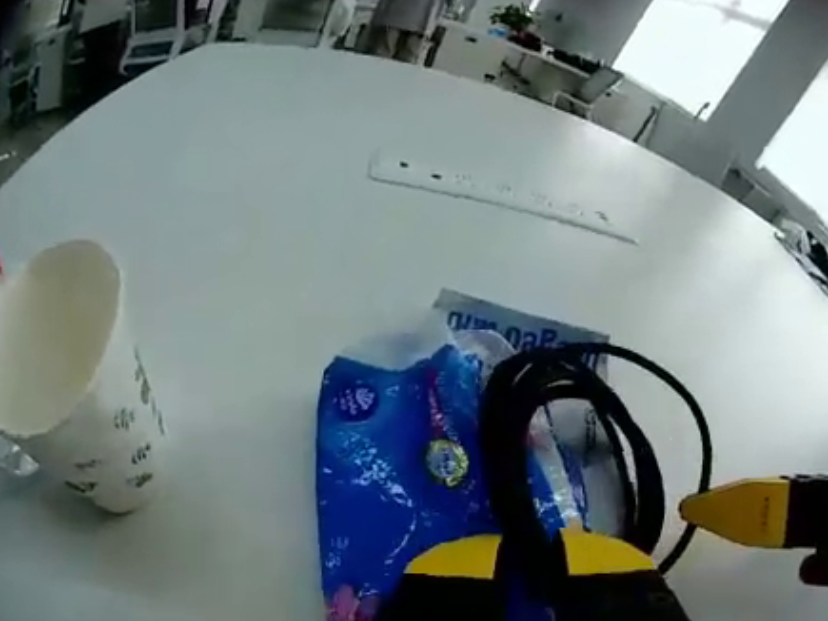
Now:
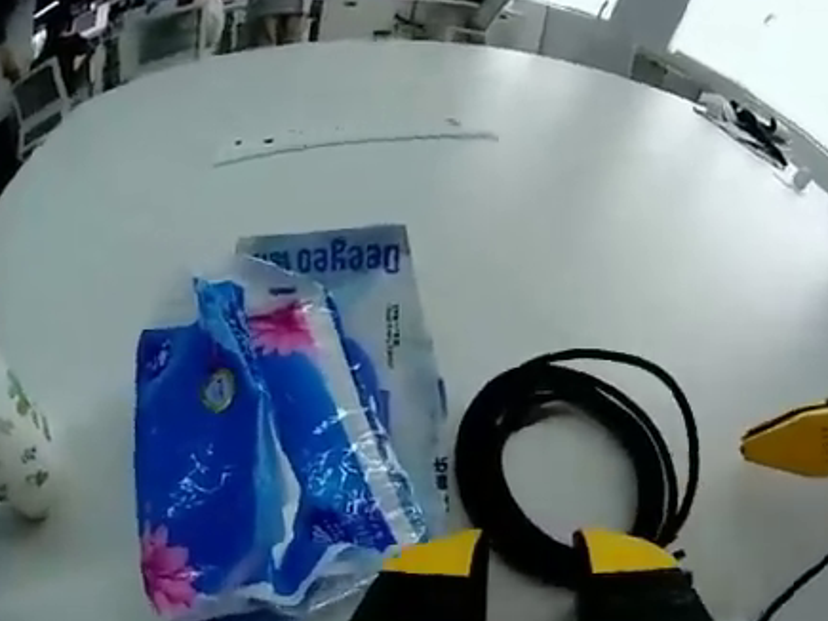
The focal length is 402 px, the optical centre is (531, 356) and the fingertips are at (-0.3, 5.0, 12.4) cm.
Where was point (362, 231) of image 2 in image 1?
[568, 328]
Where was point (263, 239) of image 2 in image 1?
[469, 300]
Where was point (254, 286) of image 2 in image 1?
[491, 362]
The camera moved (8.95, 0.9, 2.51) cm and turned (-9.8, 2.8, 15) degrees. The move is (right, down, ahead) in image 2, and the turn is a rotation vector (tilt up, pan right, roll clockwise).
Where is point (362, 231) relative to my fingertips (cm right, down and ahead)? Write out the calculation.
In image 1: (568, 328)
Lens distortion: too large to triangulate
Estimated depth ~ 19.0 cm
Right of the camera ~ -8.8 cm
Down from the camera ~ -6.5 cm
Offset = (right, down, depth) - fingertips = (-8.8, -6.5, 19.0) - (-0.3, 5.0, 12.4) = (-8.5, -11.5, 6.6) cm
Between the fingers? no
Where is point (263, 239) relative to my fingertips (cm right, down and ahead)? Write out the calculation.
In image 1: (469, 300)
Lens distortion: too large to triangulate
Estimated depth ~ 17.4 cm
Right of the camera ~ -14.4 cm
Down from the camera ~ -6.3 cm
Offset = (right, down, depth) - fingertips = (-14.4, -6.3, 17.4) - (-0.3, 5.0, 12.4) = (-14.1, -11.3, 5.0) cm
Between the fingers? no
